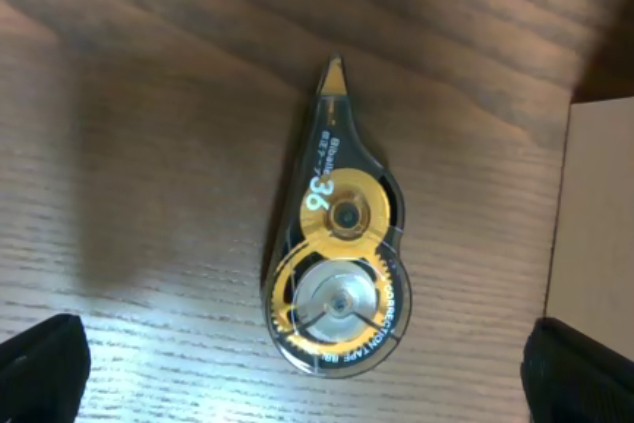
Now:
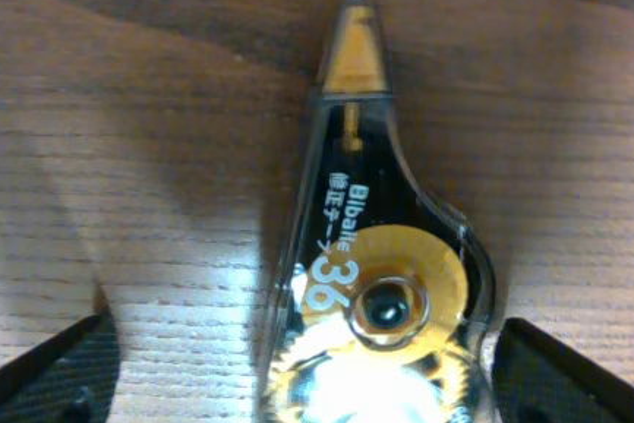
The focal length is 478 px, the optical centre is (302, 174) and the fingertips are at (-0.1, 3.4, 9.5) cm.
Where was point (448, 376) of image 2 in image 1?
[381, 264]
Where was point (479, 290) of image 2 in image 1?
[397, 211]
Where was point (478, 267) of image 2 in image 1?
[395, 196]
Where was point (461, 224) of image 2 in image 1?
[385, 170]
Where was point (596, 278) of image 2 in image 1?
[456, 240]
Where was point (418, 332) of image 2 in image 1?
[364, 233]
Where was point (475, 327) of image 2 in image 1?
[396, 231]
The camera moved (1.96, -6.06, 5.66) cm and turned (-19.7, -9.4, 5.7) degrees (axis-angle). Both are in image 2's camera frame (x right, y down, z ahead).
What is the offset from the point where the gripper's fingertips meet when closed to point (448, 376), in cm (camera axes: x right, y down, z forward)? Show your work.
In image 1: (381, 264)
Lens distortion: small
Without the rotation = (381, 264) rotated by (19.7, 9.4, -5.7) degrees = (466, 85)
Shift in y = 85 - 376 = -291 px
Pixels from centre = 85 - 174 = -89 px
Depth = (focal length * move down - pixels from centre * move ahead) / shift = (478 * (-6.06) - (-89) * 5.66) / (-291) = (-2896.68 - (-503.74)) / (-291) = -2392.94 / (-291) = 8.2 cm
Right of the camera = (x - centre x) * depth / focal length = (448 - 302) * 8.2 / 478 = 2.5 cm
Down from the camera = (y - centre y) * depth / focal length = (376 - 174) * 8.2 / 478 = 3.5 cm
From the fingertips = (right, down, depth) - fingertips = (2.5, 3.5, 8.2) - (-0.1, 3.4, 9.5) = (2.6, 0.1, -1.3) cm
Between the fingers? maybe
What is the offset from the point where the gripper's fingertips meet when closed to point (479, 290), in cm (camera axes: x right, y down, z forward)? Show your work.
In image 1: (397, 211)
Lens distortion: small
Without the rotation = (397, 211) rotated by (19.7, 9.4, -5.7) degrees = (483, 26)
Shift in y = 26 - 290 = -264 px
Pixels from centre = 26 - 174 = -148 px
Depth = (focal length * move down - pixels from centre * move ahead) / shift = (478 * (-6.06) - (-148) * 5.66) / (-264) = (-2896.68 - (-837.68)) / (-264) = -2059 / (-264) = 7.8 cm
Right of the camera = (x - centre x) * depth / focal length = (479 - 302) * 7.8 / 478 = 2.9 cm
Down from the camera = (y - centre y) * depth / focal length = (290 - 174) * 7.8 / 478 = 1.9 cm
From the fingertips = (right, down, depth) - fingertips = (2.9, 1.9, 7.8) - (-0.1, 3.4, 9.5) = (3.0, -1.5, -1.7) cm
Between the fingers? no
